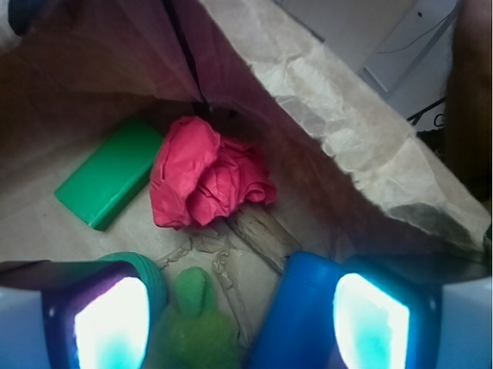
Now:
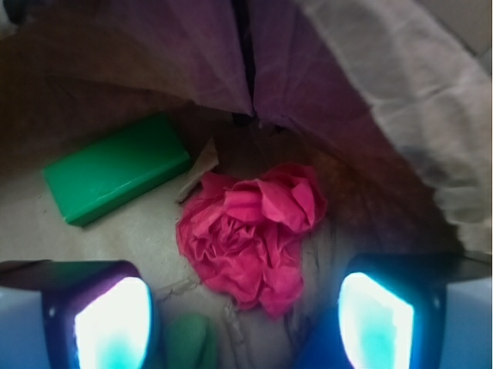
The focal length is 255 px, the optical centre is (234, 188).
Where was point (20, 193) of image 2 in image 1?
[20, 202]
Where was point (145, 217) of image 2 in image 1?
[136, 204]
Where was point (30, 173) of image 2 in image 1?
[26, 183]
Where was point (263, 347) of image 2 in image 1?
[248, 288]
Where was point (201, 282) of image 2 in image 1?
[191, 248]
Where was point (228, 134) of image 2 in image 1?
hidden
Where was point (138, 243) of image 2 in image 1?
[133, 226]
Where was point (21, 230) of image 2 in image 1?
[28, 233]
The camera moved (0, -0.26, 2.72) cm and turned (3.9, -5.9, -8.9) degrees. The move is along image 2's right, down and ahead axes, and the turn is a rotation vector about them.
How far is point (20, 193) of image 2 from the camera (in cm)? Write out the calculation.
Same point in image 1: (20, 202)
Lens distortion: too large to triangulate
Depth by eye ≈ 11.9 cm
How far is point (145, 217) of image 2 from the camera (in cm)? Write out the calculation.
Same point in image 1: (136, 204)
Lens distortion: small
With the camera's turn undone = (136, 204) rotated by (-3.9, 5.9, 8.9) degrees = (162, 208)
Parallax in x = 162 - 145 = 17 px
Pixels from centre = 162 - 234 = -72 px
Depth = (focal length · move right - pixels from centre · move ahead) / parallax = (255 · 0 - (-72) · 2.72) / 17 = (0 - (-195.84)) / 17 = 195.84 / 17 = 11.5 cm
